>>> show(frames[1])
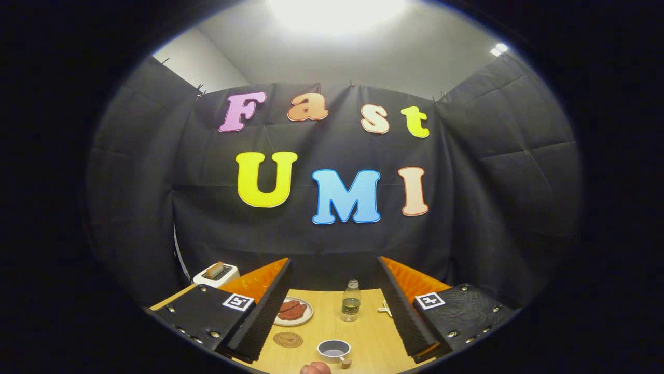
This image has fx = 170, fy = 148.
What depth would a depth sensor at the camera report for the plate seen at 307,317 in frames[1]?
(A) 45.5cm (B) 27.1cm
A
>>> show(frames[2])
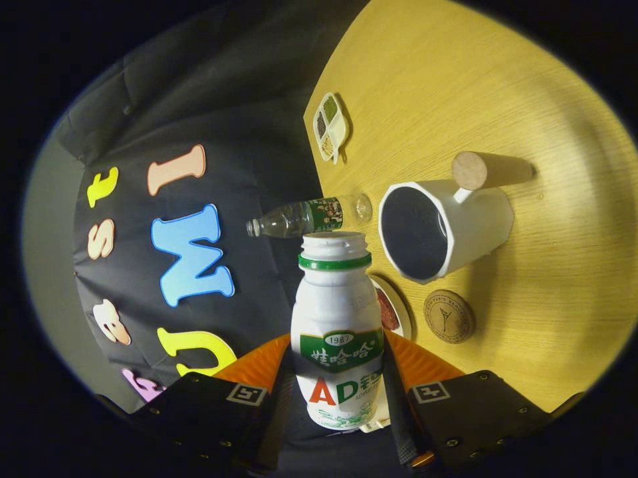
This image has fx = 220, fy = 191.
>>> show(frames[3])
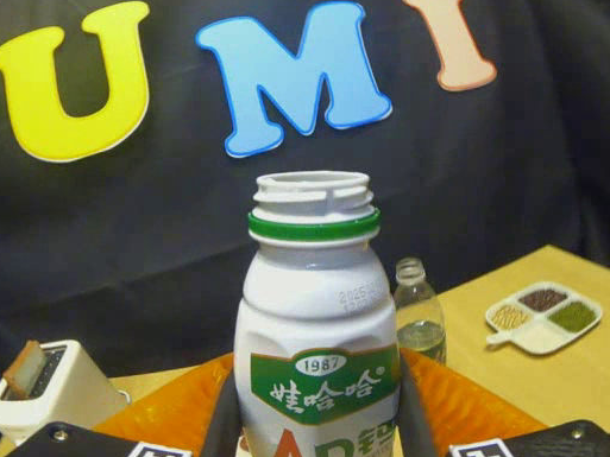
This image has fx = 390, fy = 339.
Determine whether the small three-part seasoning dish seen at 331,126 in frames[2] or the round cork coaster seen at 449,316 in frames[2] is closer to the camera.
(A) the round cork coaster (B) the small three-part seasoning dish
A
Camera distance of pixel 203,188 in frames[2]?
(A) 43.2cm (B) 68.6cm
B
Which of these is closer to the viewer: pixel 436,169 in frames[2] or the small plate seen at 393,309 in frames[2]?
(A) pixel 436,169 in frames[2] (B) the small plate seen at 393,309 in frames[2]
A
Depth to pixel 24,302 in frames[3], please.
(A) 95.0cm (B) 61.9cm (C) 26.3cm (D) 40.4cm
B
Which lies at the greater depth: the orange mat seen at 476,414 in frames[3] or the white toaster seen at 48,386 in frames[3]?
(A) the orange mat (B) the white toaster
B
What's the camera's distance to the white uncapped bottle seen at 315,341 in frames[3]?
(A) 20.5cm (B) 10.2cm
B
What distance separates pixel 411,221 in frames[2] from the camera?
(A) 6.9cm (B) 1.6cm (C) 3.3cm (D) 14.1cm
D
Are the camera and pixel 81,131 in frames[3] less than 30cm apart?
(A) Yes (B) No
B
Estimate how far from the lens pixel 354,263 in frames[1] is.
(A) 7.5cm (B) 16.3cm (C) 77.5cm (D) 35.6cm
C
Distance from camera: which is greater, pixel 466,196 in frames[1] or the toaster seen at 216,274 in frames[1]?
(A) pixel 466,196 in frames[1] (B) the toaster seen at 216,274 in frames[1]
A
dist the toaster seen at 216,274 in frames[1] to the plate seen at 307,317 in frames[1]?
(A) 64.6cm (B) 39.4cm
B
